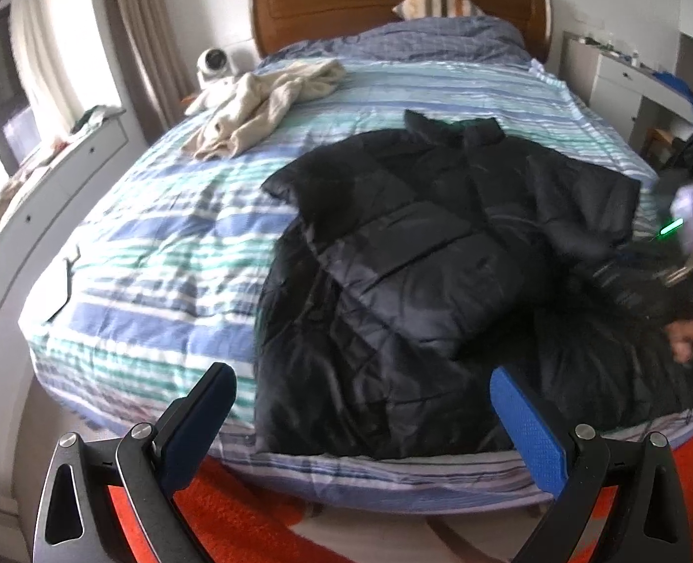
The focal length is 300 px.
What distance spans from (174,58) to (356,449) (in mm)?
2599

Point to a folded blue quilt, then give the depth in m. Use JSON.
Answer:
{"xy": [413, 41], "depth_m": 1.205}

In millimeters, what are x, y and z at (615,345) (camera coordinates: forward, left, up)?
(197, -250, -61)

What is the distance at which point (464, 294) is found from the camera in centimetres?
24.8

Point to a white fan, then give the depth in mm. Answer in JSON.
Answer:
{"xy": [213, 64], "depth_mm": 1599}

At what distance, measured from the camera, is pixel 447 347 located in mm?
219

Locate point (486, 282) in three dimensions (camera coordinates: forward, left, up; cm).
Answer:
(25.2, -12.5, -0.1)

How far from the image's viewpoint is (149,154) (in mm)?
722

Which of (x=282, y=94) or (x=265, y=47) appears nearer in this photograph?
(x=282, y=94)

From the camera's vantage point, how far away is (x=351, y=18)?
1339 mm

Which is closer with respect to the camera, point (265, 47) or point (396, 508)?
point (396, 508)

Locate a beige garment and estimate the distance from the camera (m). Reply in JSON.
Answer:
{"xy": [264, 105], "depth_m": 0.702}

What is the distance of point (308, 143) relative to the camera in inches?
23.01

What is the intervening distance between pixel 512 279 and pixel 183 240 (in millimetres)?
448

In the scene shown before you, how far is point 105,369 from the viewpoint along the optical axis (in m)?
0.31

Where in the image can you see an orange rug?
(264, 534)

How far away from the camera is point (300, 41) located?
1.50 m

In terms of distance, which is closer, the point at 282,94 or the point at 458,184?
the point at 458,184

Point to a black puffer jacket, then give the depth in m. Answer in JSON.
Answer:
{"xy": [413, 268], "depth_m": 0.282}

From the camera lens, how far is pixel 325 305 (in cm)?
28.3

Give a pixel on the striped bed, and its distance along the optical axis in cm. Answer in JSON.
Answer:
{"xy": [166, 259], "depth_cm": 40.2}

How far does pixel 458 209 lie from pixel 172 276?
39.0cm

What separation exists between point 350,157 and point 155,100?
2125mm
